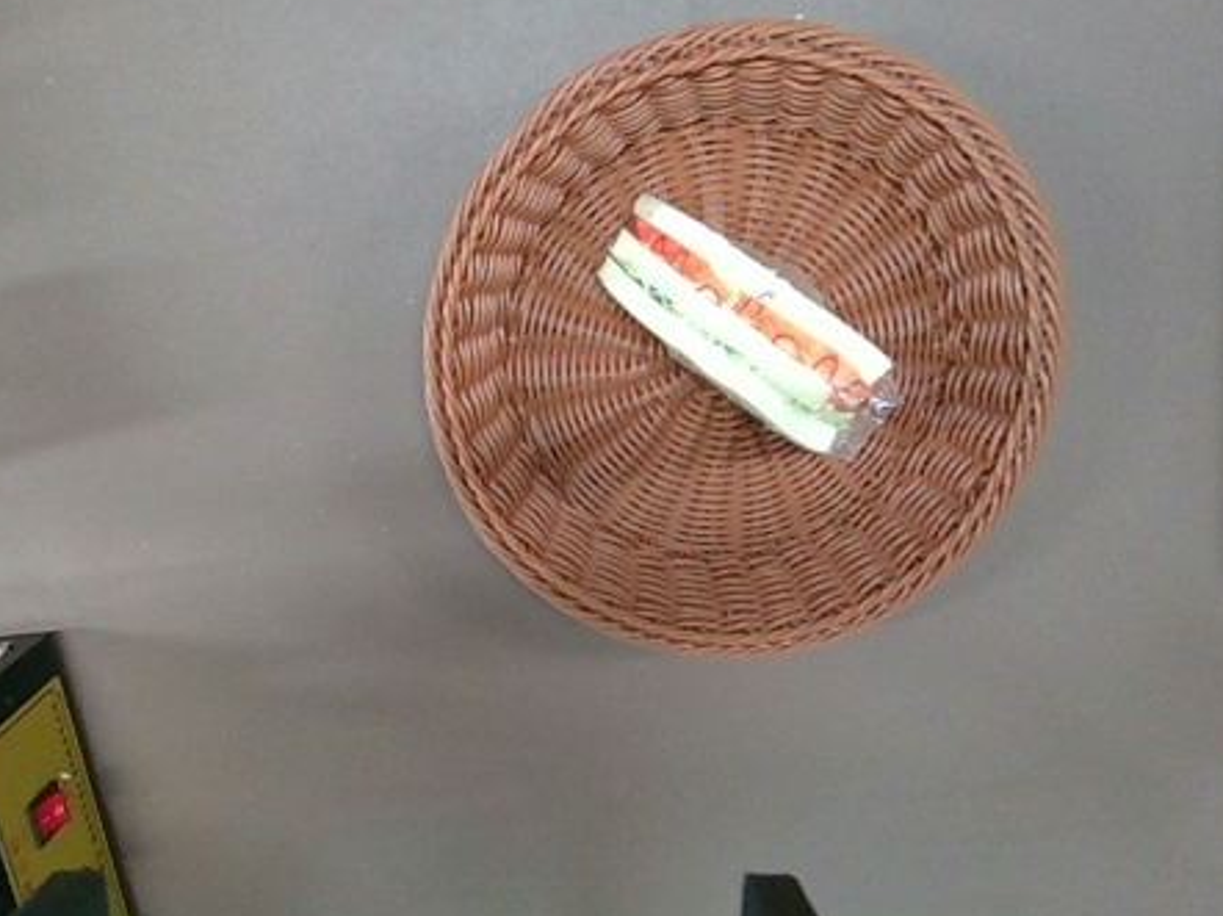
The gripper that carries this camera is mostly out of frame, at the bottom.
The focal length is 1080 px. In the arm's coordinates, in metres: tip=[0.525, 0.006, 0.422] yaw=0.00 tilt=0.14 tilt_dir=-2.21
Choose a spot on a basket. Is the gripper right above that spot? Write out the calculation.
Basket: at (535, 449)
Where the gripper would land: (549, 431)
Gap right in the picture ~ -0.007 m
Gap up in the picture ~ -0.009 m
Picture right, in the arm's axes = (cos(yaw), sin(yaw)) = (cos(0.00), sin(0.00)) = (1.000, 0.000)
Picture up, in the arm's axes = (-sin(yaw), cos(yaw)) = (0.000, 1.000)
Move = gap right * picture right + gap up * picture up = -0.007 * (1.000, 0.000) + (-0.009) * (0.000, 1.000) = (-0.007, -0.009) m
Target = tip + move = (0.525, 0.006) + (-0.007, -0.009) = (0.518, -0.003) m
Distance to move = sqrt((-0.007)**2 + (-0.009)**2) = 0.011 m
Lined up (within 0.02 m)? 0.011 < 0.02, so yes
